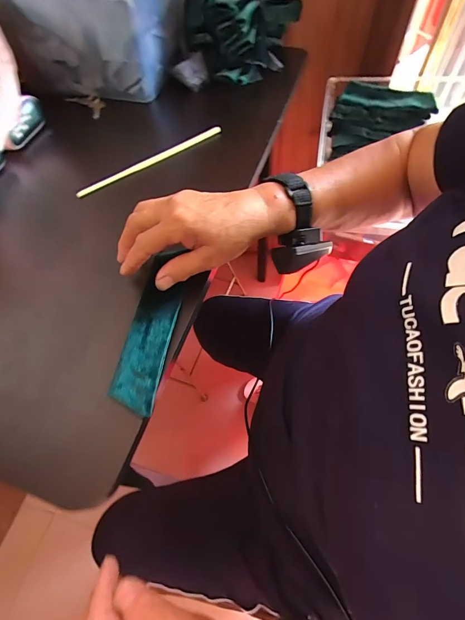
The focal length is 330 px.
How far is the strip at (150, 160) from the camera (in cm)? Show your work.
Endpoints: (76, 197), (221, 129)
Actual span ≈ 22.7 cm
Span in pixels = sqrt((221 - 76)^2 + (197 - 129)^2) = 160 px
Distance from the camera = focal length * actual span / span in pixels = 330 * 22.7 / 160 = 46.8 cm
